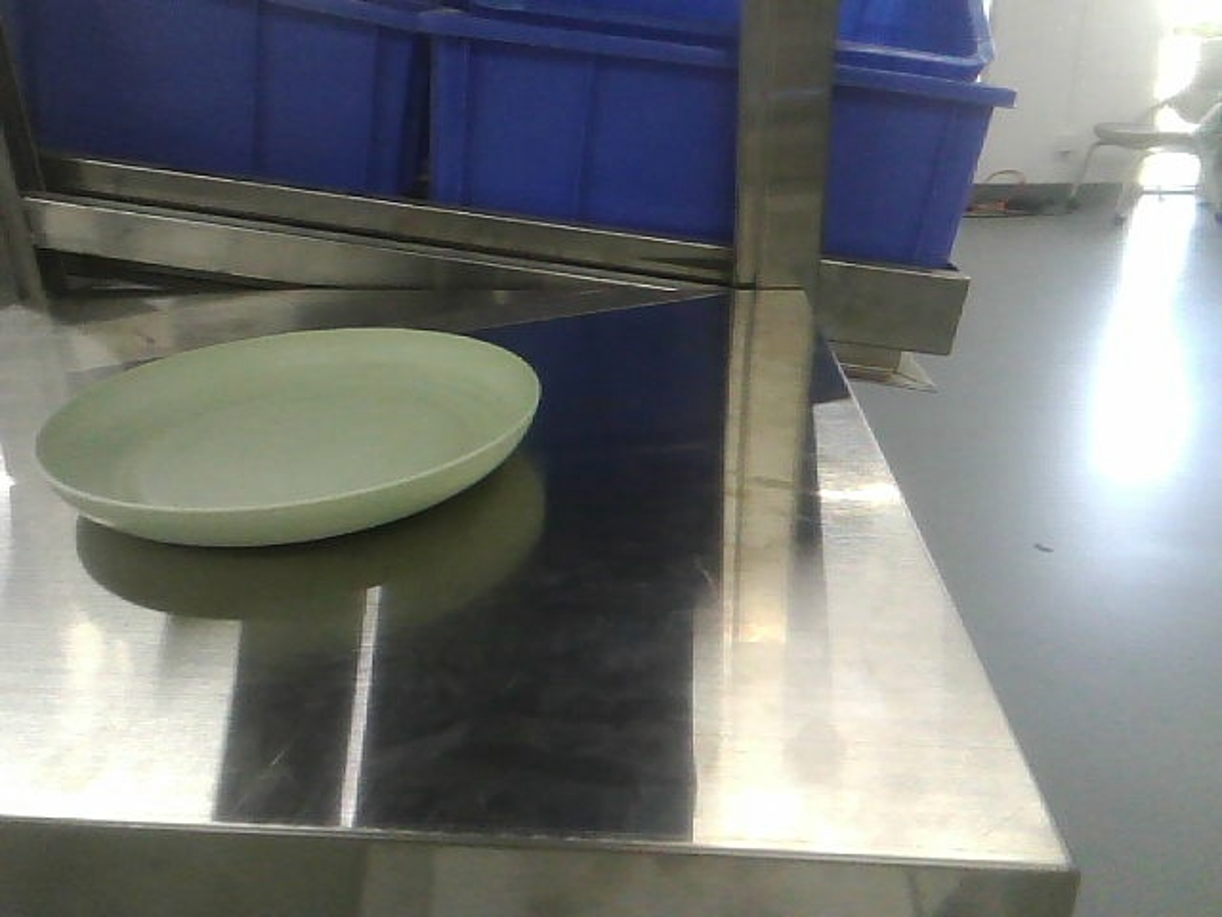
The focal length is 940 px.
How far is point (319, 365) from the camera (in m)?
0.539
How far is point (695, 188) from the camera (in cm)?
79.5
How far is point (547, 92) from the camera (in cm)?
77.1
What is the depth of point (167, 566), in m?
0.382
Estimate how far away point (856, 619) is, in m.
0.328
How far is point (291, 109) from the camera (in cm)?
84.5
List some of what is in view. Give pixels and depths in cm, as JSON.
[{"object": "stainless steel shelf rail", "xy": [119, 264], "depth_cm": 84.2}, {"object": "stainless steel shelf post", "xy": [787, 50], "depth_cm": 67.2}]
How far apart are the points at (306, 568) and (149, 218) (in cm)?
52.3
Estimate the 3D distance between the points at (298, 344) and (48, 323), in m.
0.388
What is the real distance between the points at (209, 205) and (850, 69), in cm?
53.7
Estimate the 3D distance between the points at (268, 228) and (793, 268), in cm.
43.3
